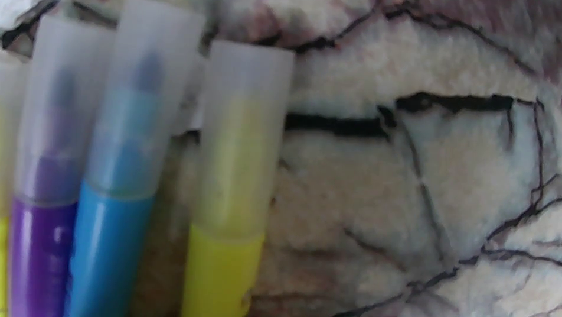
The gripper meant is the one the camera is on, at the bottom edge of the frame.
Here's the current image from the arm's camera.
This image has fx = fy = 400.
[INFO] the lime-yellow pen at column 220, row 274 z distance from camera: 2.9 in
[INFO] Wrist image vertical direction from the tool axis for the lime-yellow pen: up
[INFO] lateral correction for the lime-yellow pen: left 0.1 in
